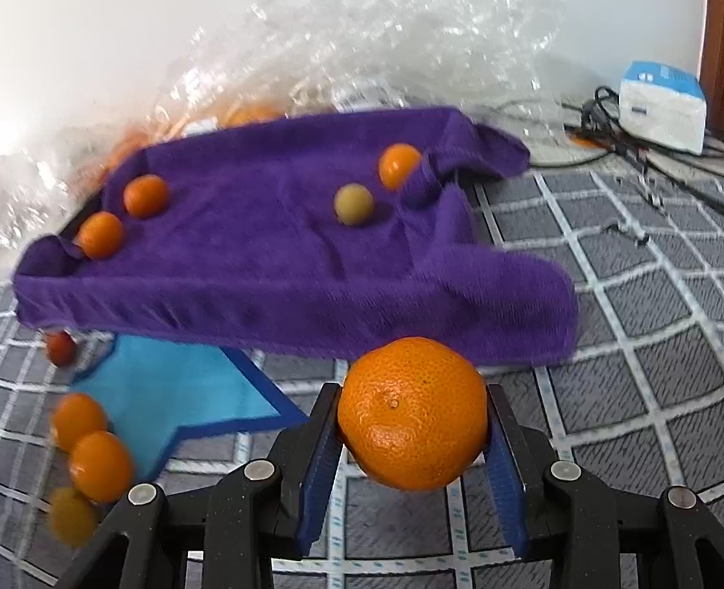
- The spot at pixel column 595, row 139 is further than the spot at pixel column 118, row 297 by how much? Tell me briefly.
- Estimated 10.5 centimetres.
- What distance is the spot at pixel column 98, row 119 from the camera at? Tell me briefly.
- It's 47.0 centimetres away.
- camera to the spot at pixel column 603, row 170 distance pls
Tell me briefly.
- Close to 25.6 centimetres.
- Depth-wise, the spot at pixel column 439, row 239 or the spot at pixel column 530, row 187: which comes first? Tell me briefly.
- The spot at pixel column 439, row 239 is nearer the lens.
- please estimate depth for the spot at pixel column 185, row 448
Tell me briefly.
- About 16.0 centimetres from the camera.
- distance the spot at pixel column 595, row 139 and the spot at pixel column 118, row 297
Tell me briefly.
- Close to 39.1 centimetres.
